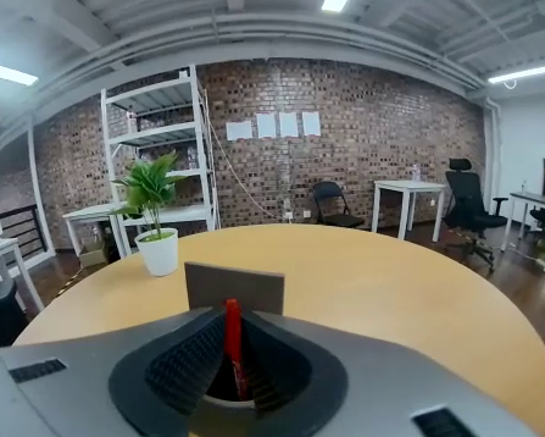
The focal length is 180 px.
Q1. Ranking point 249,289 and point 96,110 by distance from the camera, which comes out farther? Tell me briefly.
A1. Point 96,110, I'd say.

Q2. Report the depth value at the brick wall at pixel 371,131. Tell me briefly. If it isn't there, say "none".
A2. 2.29 m from the camera.

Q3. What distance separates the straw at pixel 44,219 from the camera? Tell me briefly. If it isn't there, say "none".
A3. none

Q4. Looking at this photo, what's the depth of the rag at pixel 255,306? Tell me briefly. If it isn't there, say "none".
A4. none

